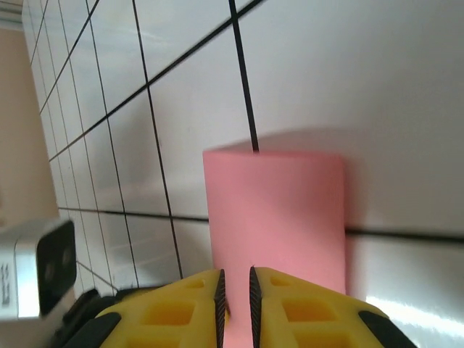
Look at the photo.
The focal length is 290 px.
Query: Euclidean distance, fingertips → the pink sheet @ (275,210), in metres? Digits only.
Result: 0.048
